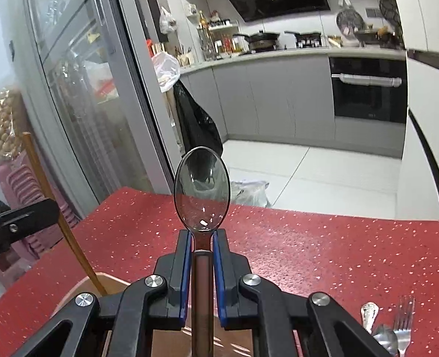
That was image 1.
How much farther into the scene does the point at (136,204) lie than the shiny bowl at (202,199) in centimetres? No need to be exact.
roughly 37 cm
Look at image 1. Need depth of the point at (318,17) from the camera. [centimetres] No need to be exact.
roughly 146 cm
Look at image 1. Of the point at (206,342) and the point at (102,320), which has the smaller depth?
the point at (102,320)
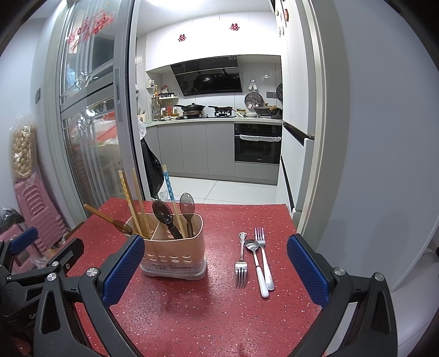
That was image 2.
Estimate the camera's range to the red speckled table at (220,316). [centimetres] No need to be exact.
roughly 25 cm
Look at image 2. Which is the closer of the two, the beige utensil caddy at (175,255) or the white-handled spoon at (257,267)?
the beige utensil caddy
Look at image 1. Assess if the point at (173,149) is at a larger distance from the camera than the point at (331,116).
no
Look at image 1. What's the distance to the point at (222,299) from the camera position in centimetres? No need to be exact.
roughly 7 cm
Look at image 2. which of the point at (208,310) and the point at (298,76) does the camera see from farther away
the point at (298,76)
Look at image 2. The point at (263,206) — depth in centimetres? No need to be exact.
roughly 58 cm
